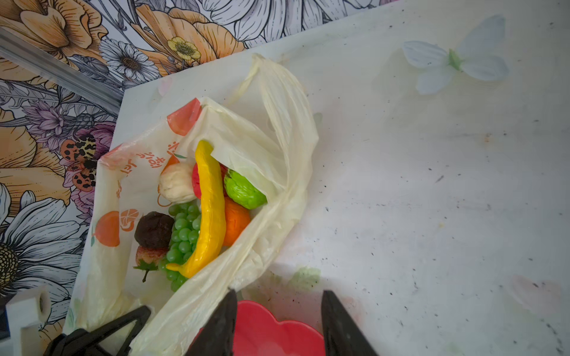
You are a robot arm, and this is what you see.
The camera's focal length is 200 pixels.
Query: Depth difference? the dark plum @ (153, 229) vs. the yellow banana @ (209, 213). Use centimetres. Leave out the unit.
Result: 5.0
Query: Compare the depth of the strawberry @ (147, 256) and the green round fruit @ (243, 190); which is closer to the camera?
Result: green round fruit
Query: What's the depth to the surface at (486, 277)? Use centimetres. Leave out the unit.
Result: 20.0
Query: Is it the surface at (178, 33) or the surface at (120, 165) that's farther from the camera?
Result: surface at (178, 33)
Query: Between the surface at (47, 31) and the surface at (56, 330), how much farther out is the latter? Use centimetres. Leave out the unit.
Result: 9.1
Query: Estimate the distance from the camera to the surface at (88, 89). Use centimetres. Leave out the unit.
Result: 56.7
